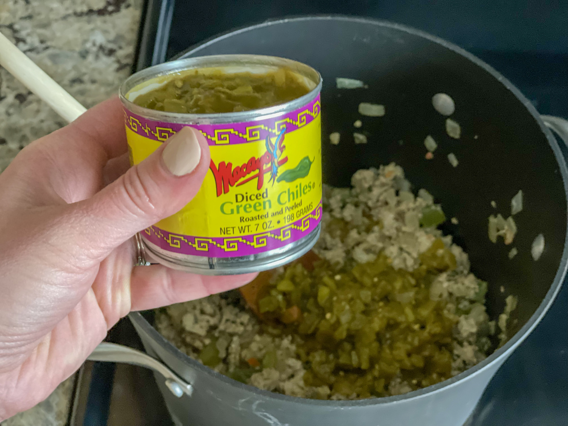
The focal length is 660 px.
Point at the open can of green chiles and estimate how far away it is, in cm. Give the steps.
Location: (242, 160)
Edges: (213, 56), (256, 270)
Apparent size = sqrt((256 - 213)^2 + (270 - 56)^2) = 218 px
Physical size: about 7.7 cm
Depth = focal length * physical size / apparent size = 660 * 7.7 / 218 = 23.3 cm
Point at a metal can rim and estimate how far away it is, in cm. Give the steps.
Location: (210, 64)
Edges: (119, 93), (321, 83)
Apparent size = sqrt((321 - 119)^2 + (93 - 83)^2) = 202 px
Physical size: about 7.5 cm
Depth = focal length * physical size / apparent size = 660 * 7.5 / 202 = 24.5 cm
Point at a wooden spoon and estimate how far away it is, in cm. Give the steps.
Location: (264, 280)
Edges: (244, 299), (315, 253)
Apparent size = sqrt((315 - 244)^2 + (299 - 253)^2) = 85 px
Physical size: about 4.7 cm
Depth = focal length * physical size / apparent size = 660 * 4.7 / 85 = 36.5 cm
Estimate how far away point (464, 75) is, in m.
0.333
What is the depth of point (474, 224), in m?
0.380
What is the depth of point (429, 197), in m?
0.412
